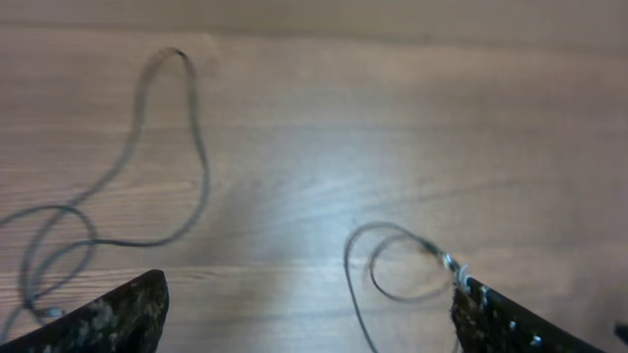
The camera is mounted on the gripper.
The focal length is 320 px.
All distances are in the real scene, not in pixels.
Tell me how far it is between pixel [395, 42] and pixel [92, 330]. 60.8 centimetres
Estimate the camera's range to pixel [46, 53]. 48.9 centimetres
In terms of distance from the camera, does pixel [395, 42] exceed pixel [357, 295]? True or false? true
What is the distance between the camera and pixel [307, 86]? 53.3 centimetres
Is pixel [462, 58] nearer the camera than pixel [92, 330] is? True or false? false
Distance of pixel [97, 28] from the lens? 50.7 centimetres
